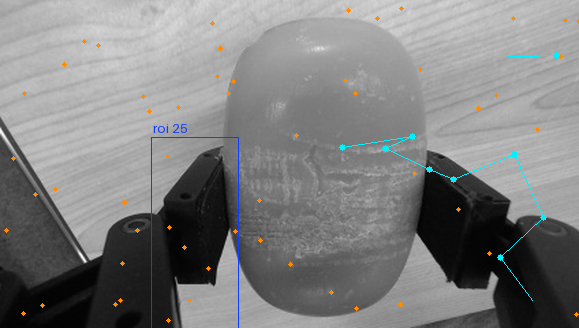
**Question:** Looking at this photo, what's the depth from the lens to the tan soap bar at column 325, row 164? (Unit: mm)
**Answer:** 64

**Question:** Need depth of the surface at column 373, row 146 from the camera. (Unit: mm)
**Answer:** 65

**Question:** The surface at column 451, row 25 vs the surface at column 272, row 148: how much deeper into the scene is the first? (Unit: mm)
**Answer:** 74

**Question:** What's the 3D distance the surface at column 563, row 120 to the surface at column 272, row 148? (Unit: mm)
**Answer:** 170

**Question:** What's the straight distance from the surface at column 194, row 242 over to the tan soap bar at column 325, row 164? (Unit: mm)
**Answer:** 35

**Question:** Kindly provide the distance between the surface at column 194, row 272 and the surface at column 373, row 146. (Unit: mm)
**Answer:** 51

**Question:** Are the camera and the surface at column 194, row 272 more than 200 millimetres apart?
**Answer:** No

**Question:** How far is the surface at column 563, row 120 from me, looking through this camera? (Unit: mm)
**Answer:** 151

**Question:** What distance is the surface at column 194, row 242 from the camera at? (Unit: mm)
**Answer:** 68

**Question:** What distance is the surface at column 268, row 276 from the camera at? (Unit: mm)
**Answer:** 75

